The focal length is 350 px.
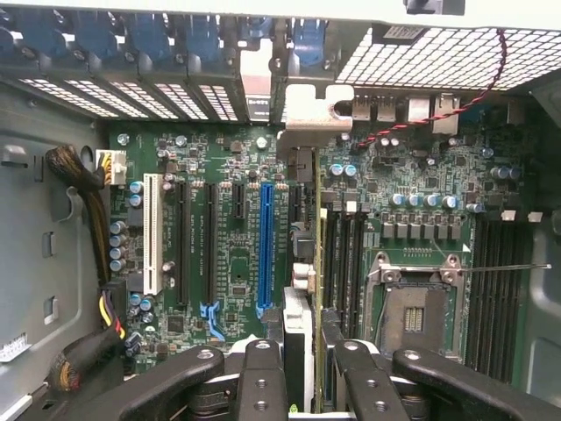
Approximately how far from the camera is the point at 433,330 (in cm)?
26.5

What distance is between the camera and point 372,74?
0.20 meters

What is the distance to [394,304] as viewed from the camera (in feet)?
0.86

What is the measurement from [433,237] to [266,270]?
12.7cm

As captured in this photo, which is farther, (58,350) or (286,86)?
(58,350)

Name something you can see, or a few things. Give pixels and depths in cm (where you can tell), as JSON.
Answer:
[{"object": "processor socket", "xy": [412, 312], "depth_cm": 26.3}, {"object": "gpu", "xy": [300, 337]}]

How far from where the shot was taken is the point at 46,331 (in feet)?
0.64

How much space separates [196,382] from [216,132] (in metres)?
0.19

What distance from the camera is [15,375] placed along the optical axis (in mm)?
170

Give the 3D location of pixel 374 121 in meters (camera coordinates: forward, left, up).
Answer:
(0.244, -0.067, 0.066)

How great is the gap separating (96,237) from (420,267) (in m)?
0.24

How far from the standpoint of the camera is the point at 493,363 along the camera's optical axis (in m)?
0.27

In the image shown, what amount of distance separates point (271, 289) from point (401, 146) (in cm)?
14.4

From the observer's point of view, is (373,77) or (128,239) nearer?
(373,77)

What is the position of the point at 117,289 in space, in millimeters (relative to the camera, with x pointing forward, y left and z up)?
(238, 113, -52)

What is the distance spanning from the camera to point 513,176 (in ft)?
0.83

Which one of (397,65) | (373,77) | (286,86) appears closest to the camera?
(286,86)

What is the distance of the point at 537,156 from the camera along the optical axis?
0.26 metres
